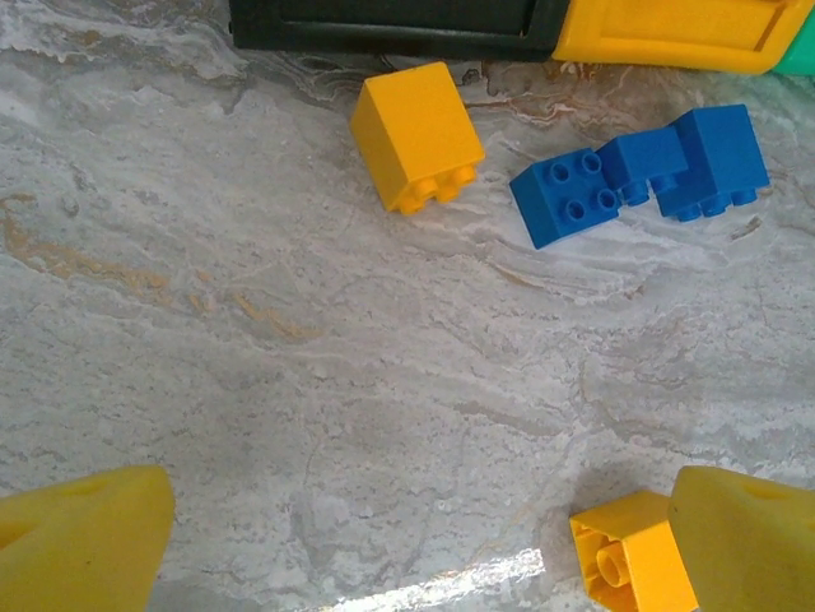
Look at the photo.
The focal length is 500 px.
Operator: From the camera's view, the blue lego at pixel (564,196) is on which side of the yellow cube at pixel (411,126): left or right?
Robot: right
Operator: Which gripper side, right or left, should face the blue lego at pixel (564,196) for a sideways push, as the camera sees it?
Robot: right
Operator: If a push sent the blue brick at pixel (641,158) sliding away from the yellow cube at pixel (411,126), which direction would it head from the camera's viewpoint, left or right?
Robot: right
